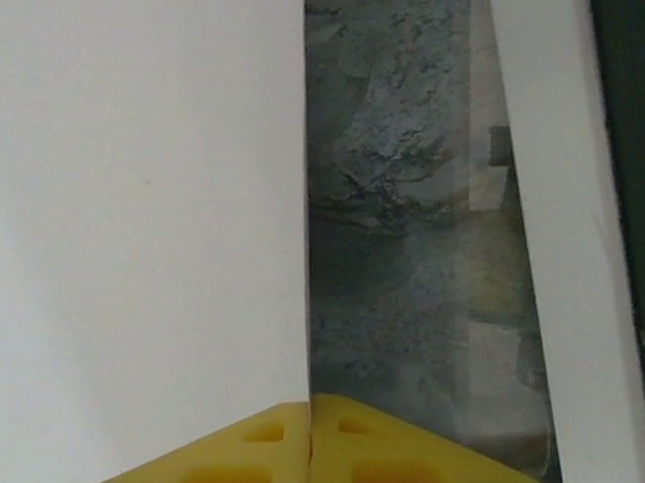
Which one is closer up, the spot at column 602, row 195 or the spot at column 81, row 112?
(1) the spot at column 81, row 112 (2) the spot at column 602, row 195
-> (2)
If I'm looking through this camera, how far away is the spot at column 466, row 274?
(1) 20.6 cm (2) 39.9 cm
-> (1)
How far does the spot at column 451, row 133 lie from the point of view of this shot?
(1) 59.0 cm (2) 34.4 cm (3) 101.1 cm (4) 20.1 cm
-> (4)
